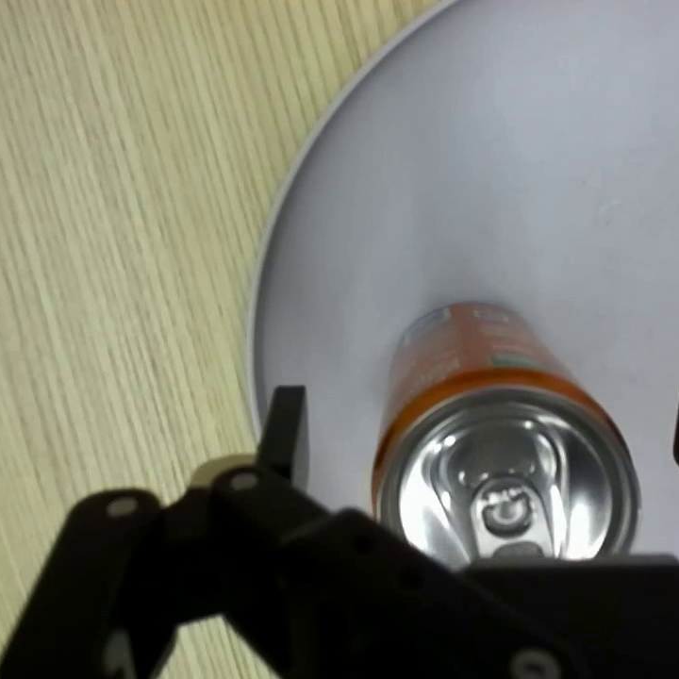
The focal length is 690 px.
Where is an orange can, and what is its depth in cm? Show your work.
Position in the image: (505, 482)
Edges: (380, 440), (613, 424)
Size in the image = sqrt((613 - 380)**2 + (440 - 424)**2) = 234 px
True size ~ 4.7 cm
Depth = focal length * true size / size in the image = 690 * 4.7 / 234 = 13.9 cm
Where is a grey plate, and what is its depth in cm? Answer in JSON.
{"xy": [656, 171], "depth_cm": 22.9}
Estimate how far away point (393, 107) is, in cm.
22.3
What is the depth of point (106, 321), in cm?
24.9
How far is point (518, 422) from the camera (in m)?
0.139
